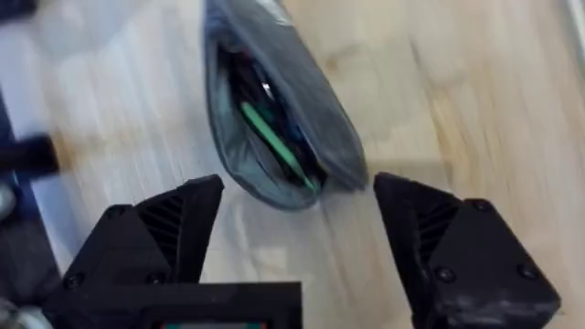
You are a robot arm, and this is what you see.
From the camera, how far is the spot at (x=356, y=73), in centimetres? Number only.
34.6
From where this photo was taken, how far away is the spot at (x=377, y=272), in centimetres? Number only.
36.0
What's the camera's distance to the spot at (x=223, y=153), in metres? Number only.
0.271
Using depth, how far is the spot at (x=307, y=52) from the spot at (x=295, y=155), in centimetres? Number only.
9.7
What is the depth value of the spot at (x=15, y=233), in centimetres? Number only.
38.9
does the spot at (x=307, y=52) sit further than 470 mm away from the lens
Nope
